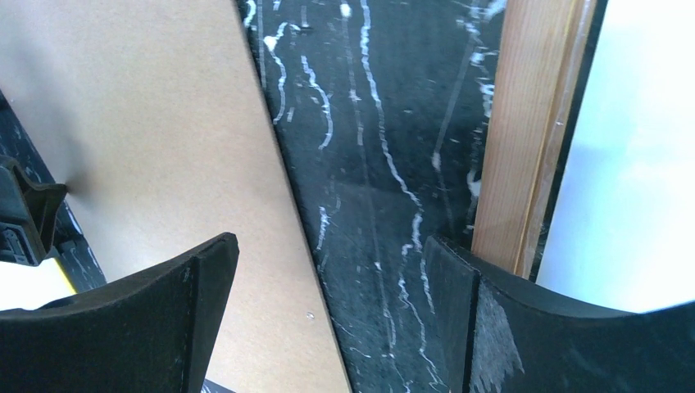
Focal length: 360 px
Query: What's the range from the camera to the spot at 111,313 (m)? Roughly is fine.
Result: 0.07
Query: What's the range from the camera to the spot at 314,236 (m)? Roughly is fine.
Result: 0.19
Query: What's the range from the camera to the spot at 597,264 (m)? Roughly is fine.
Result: 0.12
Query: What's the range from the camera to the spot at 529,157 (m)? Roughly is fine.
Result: 0.11
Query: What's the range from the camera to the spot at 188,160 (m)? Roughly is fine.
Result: 0.21
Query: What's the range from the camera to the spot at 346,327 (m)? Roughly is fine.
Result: 0.21
